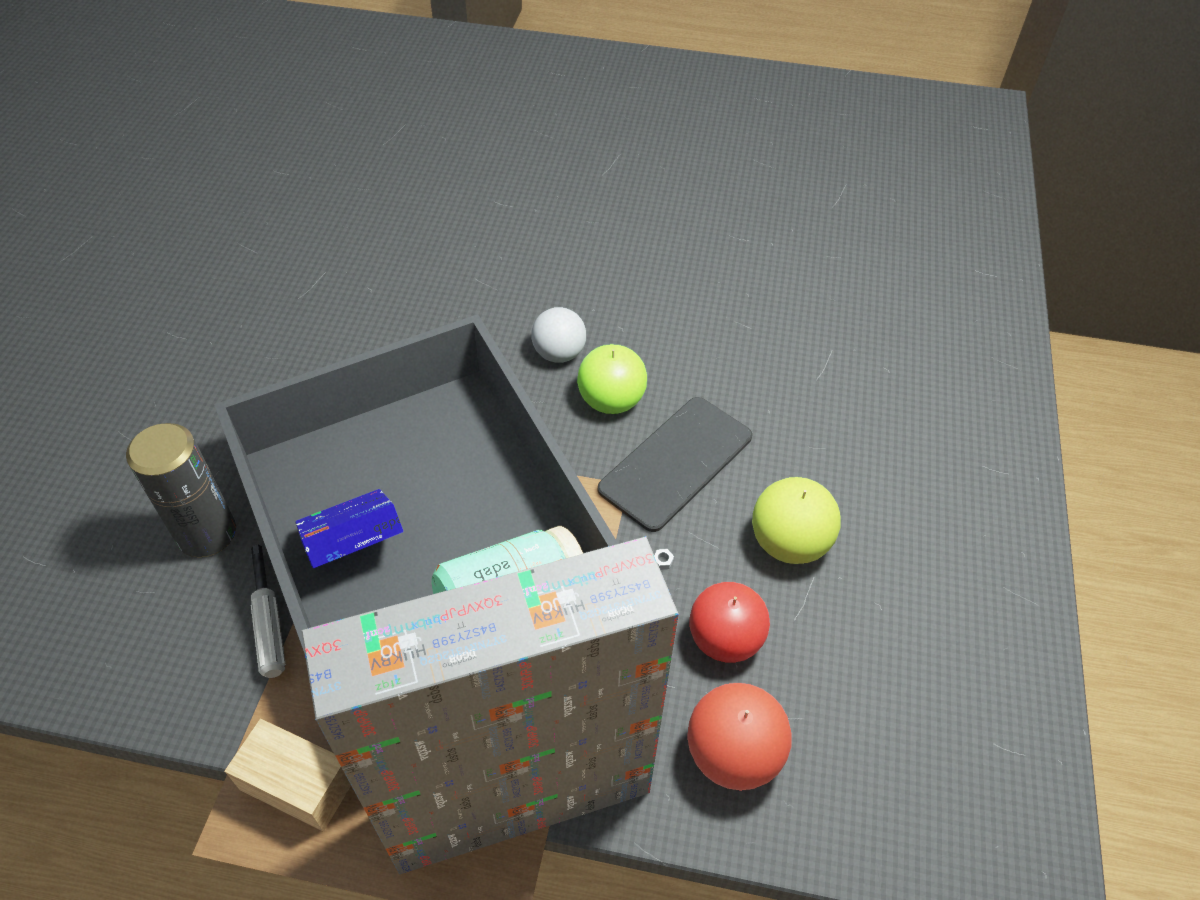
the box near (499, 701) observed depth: 558 mm
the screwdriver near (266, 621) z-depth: 839 mm
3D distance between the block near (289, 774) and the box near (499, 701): 271 mm
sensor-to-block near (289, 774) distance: 740 mm
